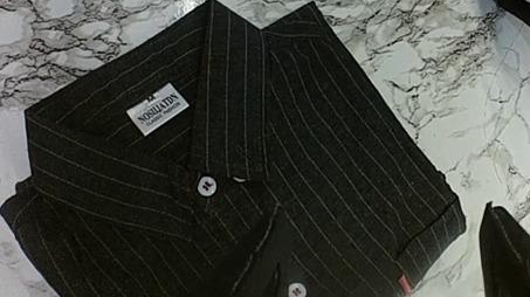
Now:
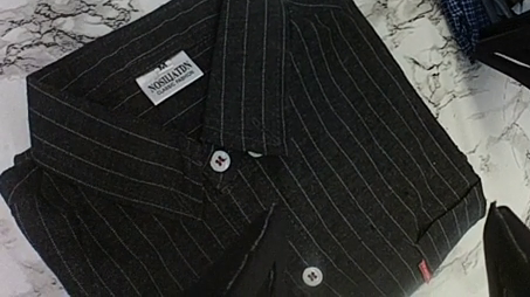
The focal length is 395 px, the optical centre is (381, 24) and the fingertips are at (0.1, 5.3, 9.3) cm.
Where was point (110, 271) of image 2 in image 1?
[108, 290]
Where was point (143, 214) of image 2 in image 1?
[137, 236]
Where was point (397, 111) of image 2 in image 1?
[375, 135]
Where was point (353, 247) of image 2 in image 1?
[335, 264]
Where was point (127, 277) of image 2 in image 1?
[124, 295]
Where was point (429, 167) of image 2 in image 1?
[408, 187]
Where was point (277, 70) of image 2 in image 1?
[258, 100]
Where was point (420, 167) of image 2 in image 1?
[398, 188]
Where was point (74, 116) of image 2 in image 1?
[70, 147]
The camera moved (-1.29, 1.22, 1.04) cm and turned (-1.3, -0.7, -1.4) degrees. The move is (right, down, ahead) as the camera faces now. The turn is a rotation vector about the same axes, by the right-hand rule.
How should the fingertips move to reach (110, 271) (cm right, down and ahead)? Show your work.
Same point in image 1: (108, 290)
Lens distortion: too large to triangulate
Depth by eye: about 13.0 cm
Right of the camera: about -12.8 cm
Down from the camera: about 11.7 cm
From the fingertips = (right, down, depth) - fingertips = (-12.8, 11.7, 13.0) - (0.1, 5.3, 9.3) = (-12.9, 6.4, 3.7) cm
If I closed now, would that point be between the fingertips? no
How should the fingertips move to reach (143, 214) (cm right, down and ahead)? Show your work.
Same point in image 1: (137, 236)
Lens distortion: too large to triangulate
Depth by eye: about 16.0 cm
Right of the camera: about -12.2 cm
Down from the camera: about 9.7 cm
From the fingertips = (right, down, depth) - fingertips = (-12.2, 9.7, 16.0) - (0.1, 5.3, 9.3) = (-12.3, 4.4, 6.7) cm
If I closed now, would that point be between the fingertips? no
